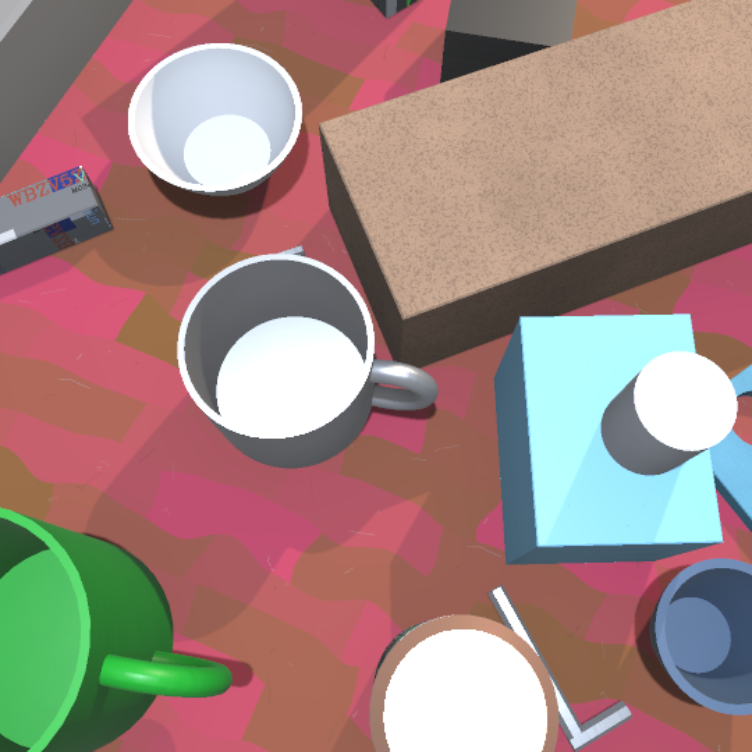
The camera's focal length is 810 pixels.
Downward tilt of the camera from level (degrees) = 72
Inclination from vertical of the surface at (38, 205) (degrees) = 90
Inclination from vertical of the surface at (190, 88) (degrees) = 28
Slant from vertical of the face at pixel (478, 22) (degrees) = 90
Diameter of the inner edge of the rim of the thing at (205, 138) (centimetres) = 7.8
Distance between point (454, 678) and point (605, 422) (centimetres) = 11.6
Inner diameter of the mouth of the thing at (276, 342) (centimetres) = 7.4
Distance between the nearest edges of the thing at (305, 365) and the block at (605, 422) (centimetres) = 3.0
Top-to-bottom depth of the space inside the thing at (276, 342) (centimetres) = 6.2
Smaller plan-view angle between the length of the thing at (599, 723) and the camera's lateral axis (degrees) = 62
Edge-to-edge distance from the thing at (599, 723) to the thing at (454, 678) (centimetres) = 1.2
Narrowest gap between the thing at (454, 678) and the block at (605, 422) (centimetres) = 3.4
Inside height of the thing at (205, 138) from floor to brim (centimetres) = 3.2
